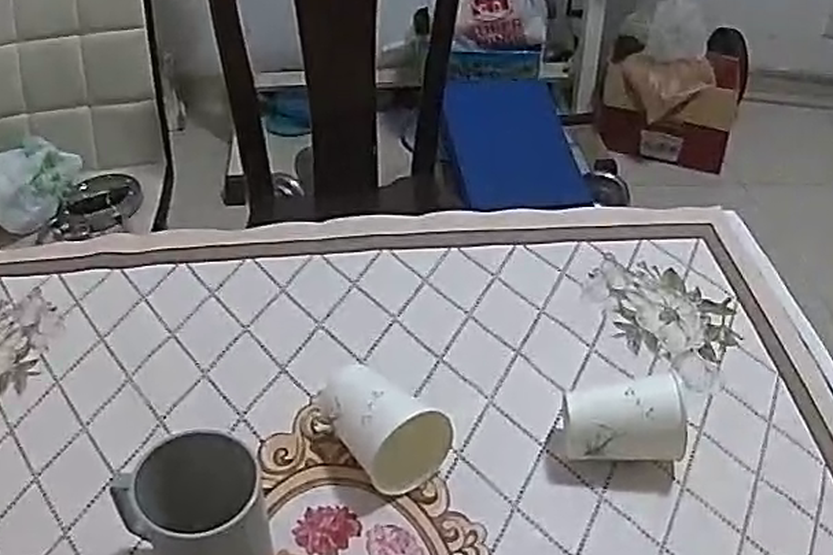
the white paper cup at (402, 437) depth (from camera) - 23.4 in.
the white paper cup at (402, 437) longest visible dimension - 4.1 in.
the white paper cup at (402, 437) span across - 2.4 in.
